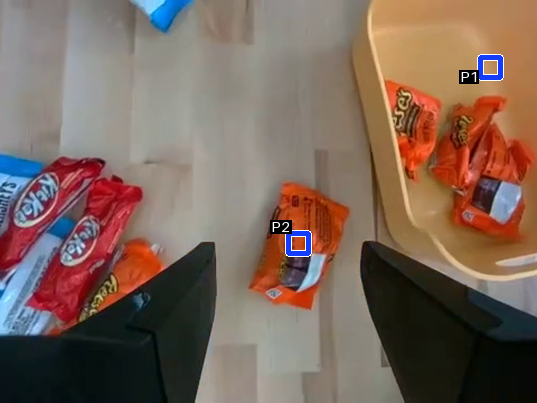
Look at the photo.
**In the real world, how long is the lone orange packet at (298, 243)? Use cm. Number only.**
8

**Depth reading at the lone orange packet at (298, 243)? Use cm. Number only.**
24

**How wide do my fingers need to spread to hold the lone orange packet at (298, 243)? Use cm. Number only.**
5

